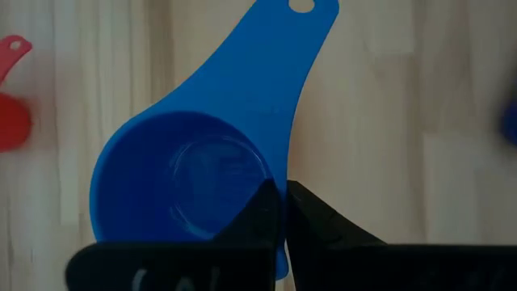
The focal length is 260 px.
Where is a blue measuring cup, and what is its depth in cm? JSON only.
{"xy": [187, 161], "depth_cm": 13.4}
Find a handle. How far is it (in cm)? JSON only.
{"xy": [14, 47], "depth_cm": 26.7}
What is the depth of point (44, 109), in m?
0.301
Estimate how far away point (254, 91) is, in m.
0.099
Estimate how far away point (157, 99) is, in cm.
28.3
